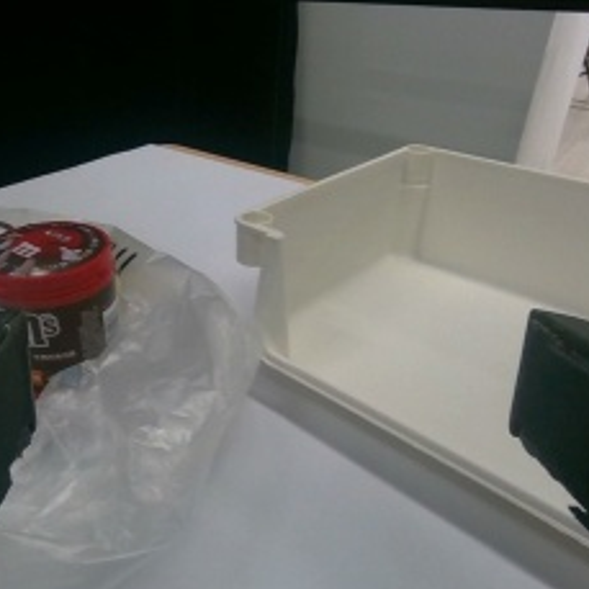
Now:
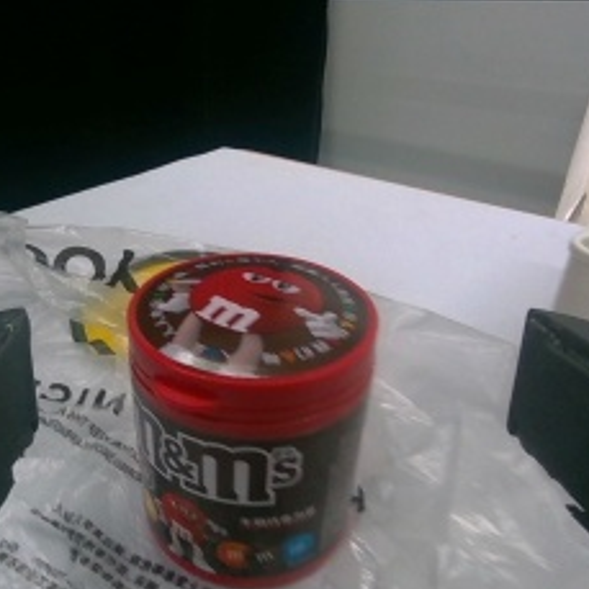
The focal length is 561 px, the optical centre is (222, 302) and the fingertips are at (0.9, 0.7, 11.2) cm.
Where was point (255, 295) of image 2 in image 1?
[45, 240]
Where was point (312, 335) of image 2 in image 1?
[61, 259]
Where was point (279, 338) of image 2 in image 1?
[45, 260]
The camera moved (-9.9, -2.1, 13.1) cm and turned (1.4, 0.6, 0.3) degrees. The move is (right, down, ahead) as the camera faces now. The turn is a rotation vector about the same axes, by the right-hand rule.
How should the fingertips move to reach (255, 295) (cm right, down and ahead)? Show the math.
In image 1: (45, 240)
Lens distortion: small
Corrected for the turn = (45, 240) rotated by (-1.4, -0.6, -0.3) degrees = (39, 255)
Shift in x = 39 − 255 = -216 px
Pixels from centre = 39 − 222 = -183 px
Depth = (focal length × move right − pixels from centre × move ahead) / shift = (561 × (-9.9) − (-183) × 13.1) / (-216) = (-5553.9 − (-2397.3)) / (-216) = -3156.6 / (-216) = 14.6 cm
Right of the camera = (x − centre x) × depth / focal length = (255 − 222) × 14.6 / 561 = 0.9 cm
Down from the camera = (y − centre y) × depth / focal length = (295 − 302) × 14.6 / 561 = -0.2 cm
Offset = (right, down, depth) − fingertips = (0.9, -0.2, 14.6) − (0.9, 0.7, 11.2) = (0.0, -0.9, 3.4) cm
If I closed now, would that point be between the fingertips? no
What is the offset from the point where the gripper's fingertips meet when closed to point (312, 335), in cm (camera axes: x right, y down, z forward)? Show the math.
In image 1: (61, 259)
Lens distortion: small
Corrected for the turn = (61, 259) rotated by (-1.4, -0.6, -0.3) degrees = (55, 274)
Shift in x = 55 − 312 = -257 px
Pixels from centre = 55 − 222 = -167 px
Depth = (focal length × move right − pixels from centre × move ahead) / shift = (561 × (-9.9) − (-167) × 13.1) / (-257) = (-5553.9 − (-2187.7)) / (-257) = -3366.2 / (-257) = 13.1 cm
Right of the camera = (x − centre x) × depth / focal length = (312 − 222) × 13.1 / 561 = 2.1 cm
Down from the camera = (y − centre y) × depth / focal length = (335 − 302) × 13.1 / 561 = 0.8 cm
Offset = (right, down, depth) − fingertips = (2.1, 0.8, 13.1) − (0.9, 0.7, 11.2) = (1.2, 0.1, 1.9) cm
If I closed now, would that point be between the fingertips? no
